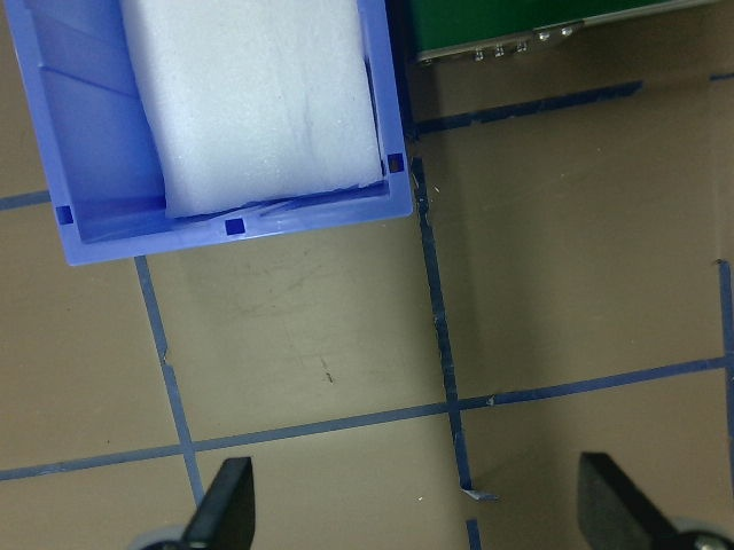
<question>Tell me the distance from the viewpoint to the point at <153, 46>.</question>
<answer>383mm</answer>
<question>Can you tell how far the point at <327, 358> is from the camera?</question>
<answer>458mm</answer>
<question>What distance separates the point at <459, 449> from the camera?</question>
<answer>472mm</answer>
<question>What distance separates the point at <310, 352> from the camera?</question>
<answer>457mm</answer>
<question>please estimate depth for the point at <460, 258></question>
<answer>441mm</answer>
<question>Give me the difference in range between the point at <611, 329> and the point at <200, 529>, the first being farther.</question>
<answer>340mm</answer>
